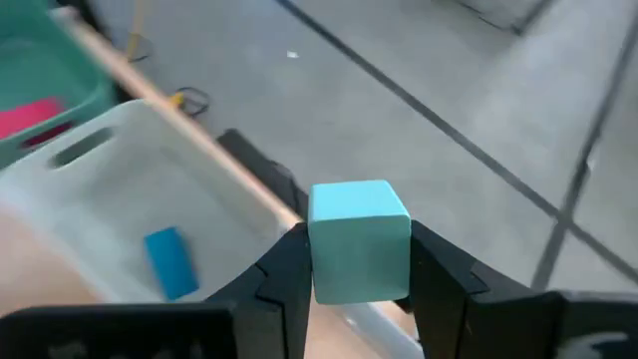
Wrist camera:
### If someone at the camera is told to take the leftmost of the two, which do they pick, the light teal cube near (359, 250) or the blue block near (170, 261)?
The blue block.

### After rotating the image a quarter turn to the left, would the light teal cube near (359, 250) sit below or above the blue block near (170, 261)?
Above.

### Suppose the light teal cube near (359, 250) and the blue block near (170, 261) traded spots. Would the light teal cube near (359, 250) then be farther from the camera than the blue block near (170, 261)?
Yes.

